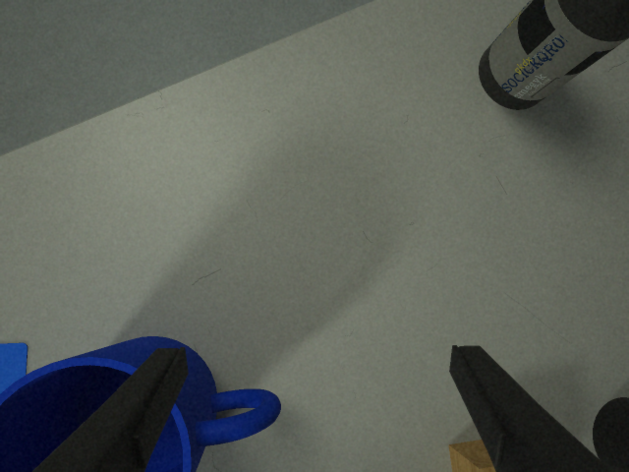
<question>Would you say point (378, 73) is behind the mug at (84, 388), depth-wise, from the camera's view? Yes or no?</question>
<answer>Yes.</answer>
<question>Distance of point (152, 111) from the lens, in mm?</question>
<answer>273 millimetres.</answer>
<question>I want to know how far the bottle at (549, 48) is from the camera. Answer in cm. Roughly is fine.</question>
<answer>24 centimetres.</answer>
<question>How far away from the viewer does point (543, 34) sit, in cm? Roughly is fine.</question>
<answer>24 centimetres.</answer>
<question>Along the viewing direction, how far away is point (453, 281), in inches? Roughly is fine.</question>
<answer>11 inches.</answer>
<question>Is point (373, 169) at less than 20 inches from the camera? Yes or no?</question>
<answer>Yes.</answer>
